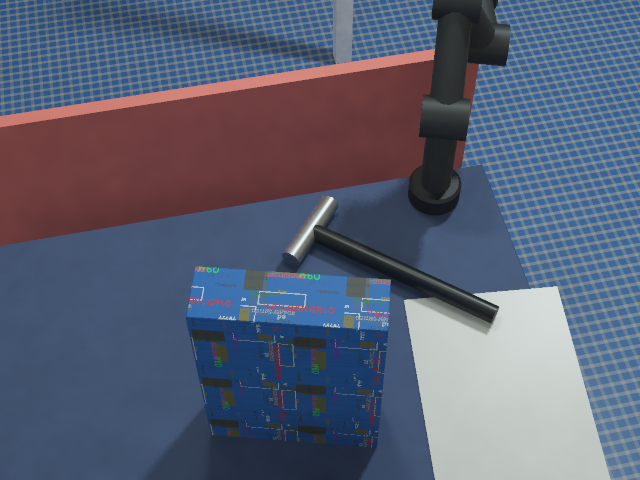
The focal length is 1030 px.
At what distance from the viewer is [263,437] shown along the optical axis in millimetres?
1248

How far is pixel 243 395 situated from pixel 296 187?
521 mm

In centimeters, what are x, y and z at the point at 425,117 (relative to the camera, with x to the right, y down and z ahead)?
(13.4, -15.5, 130.4)

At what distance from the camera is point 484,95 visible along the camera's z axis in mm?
2813

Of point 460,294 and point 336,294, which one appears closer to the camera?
point 336,294

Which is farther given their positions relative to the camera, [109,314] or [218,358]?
[109,314]

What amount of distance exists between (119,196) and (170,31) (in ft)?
5.01

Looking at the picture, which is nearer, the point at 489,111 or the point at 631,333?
the point at 631,333

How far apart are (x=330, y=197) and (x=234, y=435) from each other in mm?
366

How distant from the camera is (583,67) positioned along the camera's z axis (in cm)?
287.2

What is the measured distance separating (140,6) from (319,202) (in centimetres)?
179.3

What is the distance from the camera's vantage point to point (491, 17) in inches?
54.57

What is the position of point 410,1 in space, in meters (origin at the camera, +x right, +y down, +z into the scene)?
(0.266, -0.701, 3.030)

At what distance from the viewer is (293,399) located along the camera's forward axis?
115.7cm

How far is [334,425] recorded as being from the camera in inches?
47.39

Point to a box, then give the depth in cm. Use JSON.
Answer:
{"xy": [290, 354], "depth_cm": 107.2}

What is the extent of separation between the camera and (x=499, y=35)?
1.36 meters

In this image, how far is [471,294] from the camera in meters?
1.34
